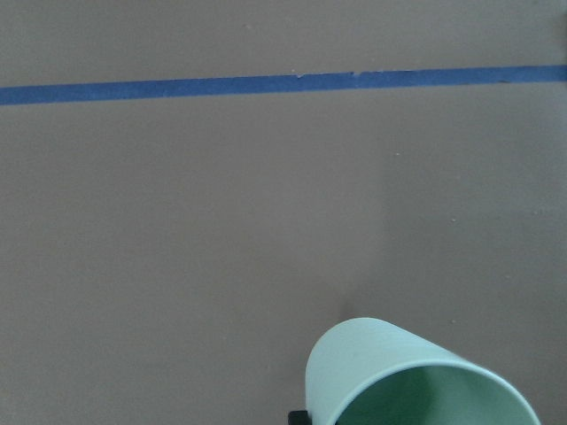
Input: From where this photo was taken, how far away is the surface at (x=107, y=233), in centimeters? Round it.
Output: It's 23 centimeters away.
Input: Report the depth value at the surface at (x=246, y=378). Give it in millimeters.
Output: It's about 231 millimeters away.
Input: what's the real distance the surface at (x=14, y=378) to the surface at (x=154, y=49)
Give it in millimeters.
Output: Somewhere around 198 millimeters.
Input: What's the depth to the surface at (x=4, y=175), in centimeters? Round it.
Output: Roughly 22 centimeters.
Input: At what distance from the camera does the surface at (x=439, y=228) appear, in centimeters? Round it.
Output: Maybe 24 centimeters.
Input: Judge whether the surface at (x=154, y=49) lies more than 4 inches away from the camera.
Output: Yes
